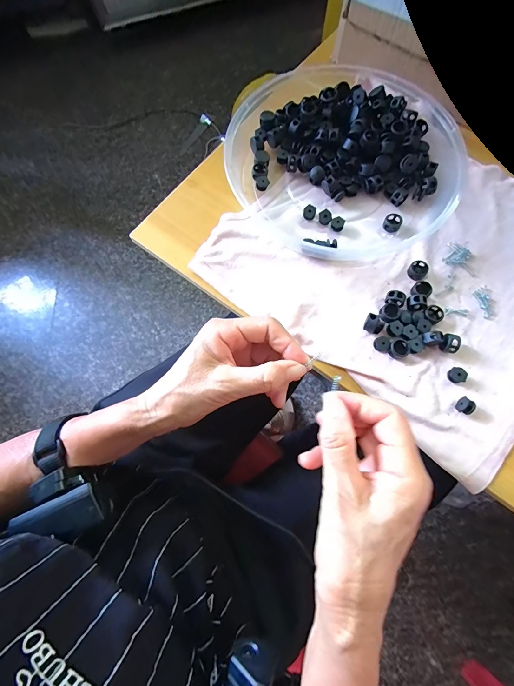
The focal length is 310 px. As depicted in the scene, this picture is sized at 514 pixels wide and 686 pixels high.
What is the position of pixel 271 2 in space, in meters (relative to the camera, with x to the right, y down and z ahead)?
(0.051, -1.184, 1.062)

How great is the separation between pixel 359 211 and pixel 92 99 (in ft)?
4.09

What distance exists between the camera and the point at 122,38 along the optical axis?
1.09m

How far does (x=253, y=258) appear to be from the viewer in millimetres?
308

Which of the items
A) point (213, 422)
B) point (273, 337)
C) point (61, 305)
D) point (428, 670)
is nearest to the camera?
point (273, 337)

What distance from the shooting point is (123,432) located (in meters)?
0.24

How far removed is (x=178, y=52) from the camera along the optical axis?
113.3cm

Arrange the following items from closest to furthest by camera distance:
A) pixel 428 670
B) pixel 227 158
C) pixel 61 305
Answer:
pixel 227 158, pixel 428 670, pixel 61 305

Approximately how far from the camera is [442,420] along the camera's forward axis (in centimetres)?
26.2

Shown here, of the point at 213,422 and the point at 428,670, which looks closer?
the point at 213,422

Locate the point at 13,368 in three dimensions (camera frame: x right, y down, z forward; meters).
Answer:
(-0.652, 0.069, 0.817)

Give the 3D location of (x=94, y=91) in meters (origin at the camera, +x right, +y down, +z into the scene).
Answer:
(-0.571, -0.882, 1.072)

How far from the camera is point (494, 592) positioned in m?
0.69

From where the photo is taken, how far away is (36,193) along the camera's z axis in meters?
1.00

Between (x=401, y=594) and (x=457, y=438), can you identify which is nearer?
(x=457, y=438)

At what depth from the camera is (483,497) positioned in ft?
2.40

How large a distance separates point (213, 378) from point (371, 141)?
0.960 ft

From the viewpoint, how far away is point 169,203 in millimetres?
333

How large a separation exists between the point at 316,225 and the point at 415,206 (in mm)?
108

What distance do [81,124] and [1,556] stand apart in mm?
1361

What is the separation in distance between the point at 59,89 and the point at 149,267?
0.69 m

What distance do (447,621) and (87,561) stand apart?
827 mm

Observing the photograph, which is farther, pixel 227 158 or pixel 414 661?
pixel 414 661
